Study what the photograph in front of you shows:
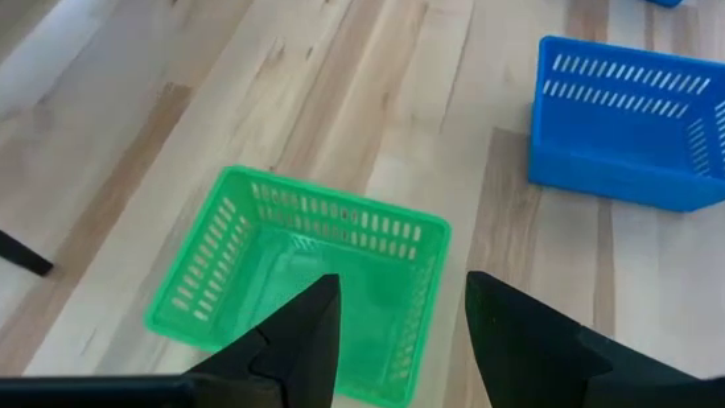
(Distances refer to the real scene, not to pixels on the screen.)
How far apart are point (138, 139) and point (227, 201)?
0.139 m

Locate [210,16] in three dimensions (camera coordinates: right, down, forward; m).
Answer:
(-0.154, -0.190, 0.438)

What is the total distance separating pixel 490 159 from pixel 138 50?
34.7 centimetres

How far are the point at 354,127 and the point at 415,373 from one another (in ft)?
0.714

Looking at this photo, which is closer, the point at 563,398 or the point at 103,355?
the point at 563,398

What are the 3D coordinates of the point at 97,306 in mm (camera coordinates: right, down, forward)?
(-187, 72, 296)

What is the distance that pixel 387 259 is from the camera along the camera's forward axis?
311mm

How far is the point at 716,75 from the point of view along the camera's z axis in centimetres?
33.2

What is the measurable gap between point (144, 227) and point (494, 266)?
10.41 inches

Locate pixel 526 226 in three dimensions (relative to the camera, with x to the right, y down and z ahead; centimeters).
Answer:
(12.5, 1.7, 32.5)

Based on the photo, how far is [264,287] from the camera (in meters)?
0.303

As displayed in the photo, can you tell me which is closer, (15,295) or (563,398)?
(563,398)

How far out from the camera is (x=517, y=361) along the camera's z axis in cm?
7.7

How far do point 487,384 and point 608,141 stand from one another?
0.336 metres

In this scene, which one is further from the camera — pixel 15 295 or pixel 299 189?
pixel 15 295

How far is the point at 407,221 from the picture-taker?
0.884 feet

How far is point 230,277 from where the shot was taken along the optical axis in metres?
0.304

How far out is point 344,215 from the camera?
0.286 metres

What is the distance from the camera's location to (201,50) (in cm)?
41.5

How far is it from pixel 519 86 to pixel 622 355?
14.57 inches

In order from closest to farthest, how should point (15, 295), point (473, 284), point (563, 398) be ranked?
point (563, 398) < point (473, 284) < point (15, 295)

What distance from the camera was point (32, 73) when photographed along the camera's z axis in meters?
0.401

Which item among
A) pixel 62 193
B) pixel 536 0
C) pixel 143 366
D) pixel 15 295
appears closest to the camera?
pixel 143 366
